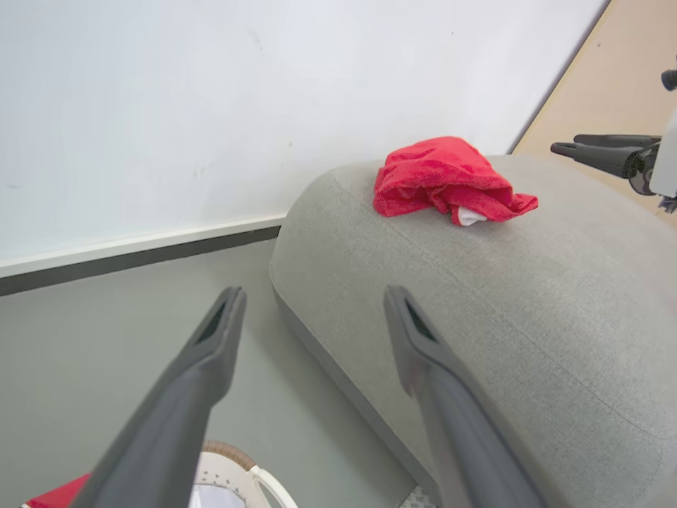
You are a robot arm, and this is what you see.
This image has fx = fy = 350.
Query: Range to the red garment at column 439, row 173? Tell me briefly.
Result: Close to 41.6 centimeters.
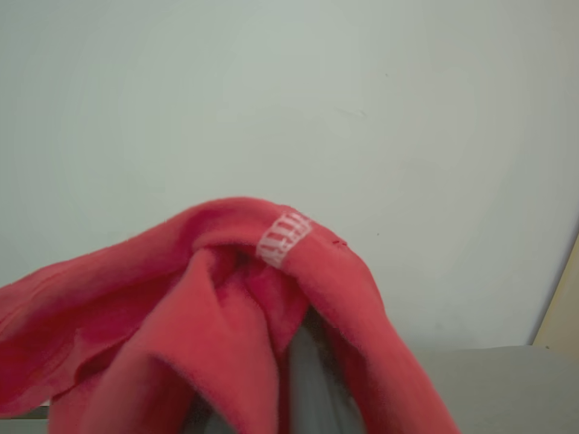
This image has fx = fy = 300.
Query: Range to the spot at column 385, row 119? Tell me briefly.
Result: Close to 70.6 centimeters.
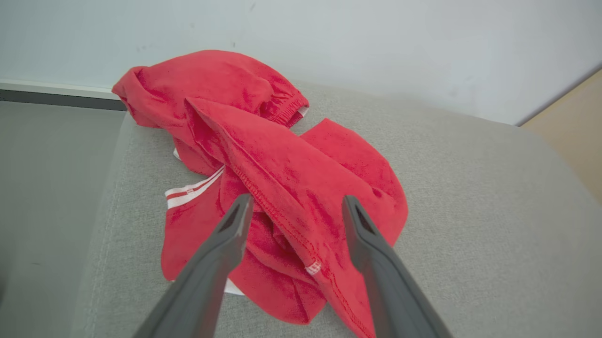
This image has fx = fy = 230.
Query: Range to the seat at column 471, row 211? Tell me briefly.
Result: Close to 28.0 centimeters.
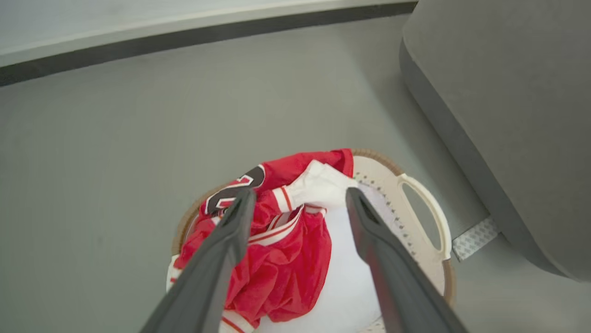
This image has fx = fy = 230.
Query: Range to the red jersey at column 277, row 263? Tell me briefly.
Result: Close to 26.6 centimeters.
